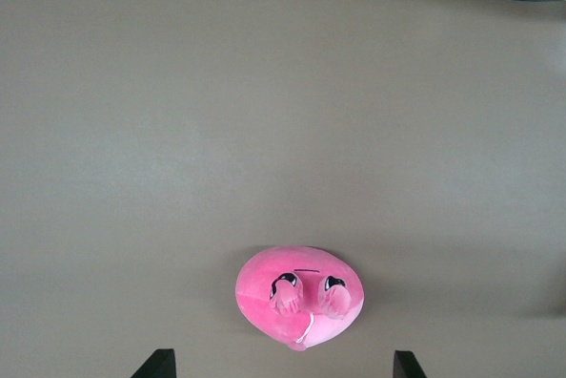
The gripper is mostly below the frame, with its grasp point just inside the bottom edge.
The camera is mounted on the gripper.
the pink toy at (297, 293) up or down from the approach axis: down
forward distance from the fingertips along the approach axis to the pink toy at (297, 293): 28.4 centimetres
